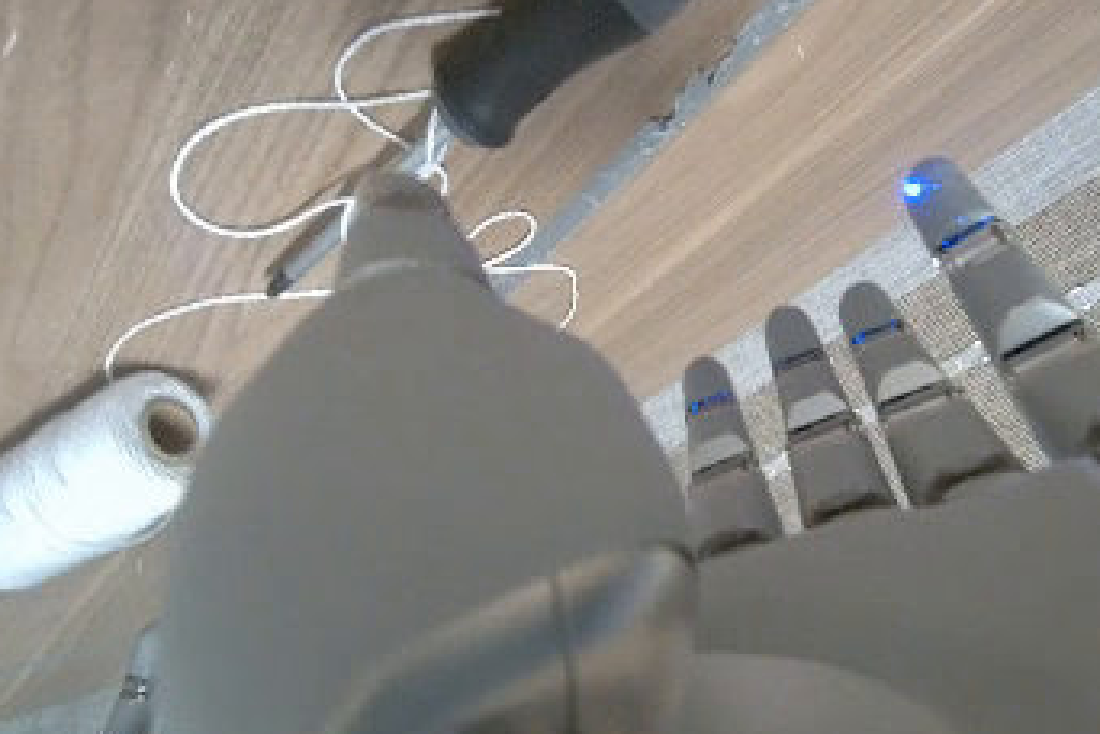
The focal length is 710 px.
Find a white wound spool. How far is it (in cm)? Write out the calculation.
Location: (72, 497)
Edges: (44, 427), (118, 548)
Apparent size = sqrt((118 - 44)**2 + (548 - 427)**2) = 142 px
Physical size ~ 5.7 cm
Depth = focal length * physical size / apparent size = 710 * 5.7 / 142 = 28.5 cm
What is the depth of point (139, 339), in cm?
26.8
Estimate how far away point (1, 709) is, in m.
0.661
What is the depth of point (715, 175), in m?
0.329
